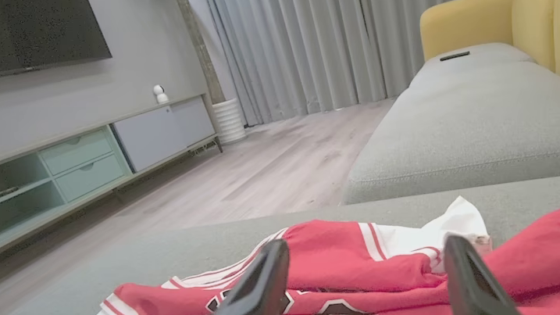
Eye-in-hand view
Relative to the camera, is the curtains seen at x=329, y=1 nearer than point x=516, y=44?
no
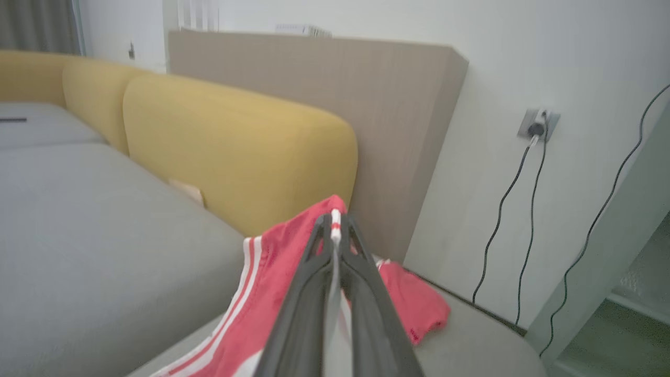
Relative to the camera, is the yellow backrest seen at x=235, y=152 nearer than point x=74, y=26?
yes
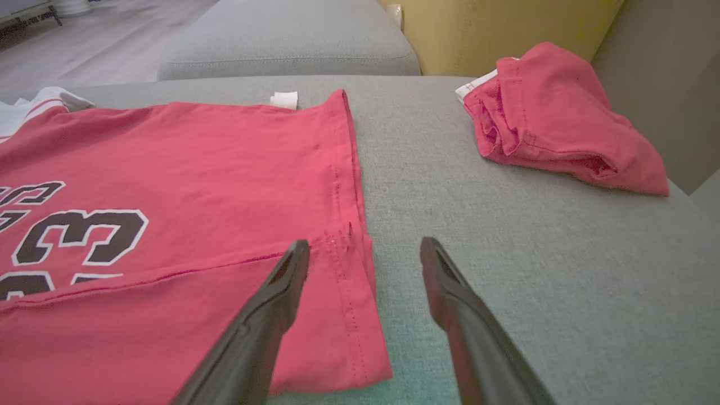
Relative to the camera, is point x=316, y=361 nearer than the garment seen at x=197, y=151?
yes
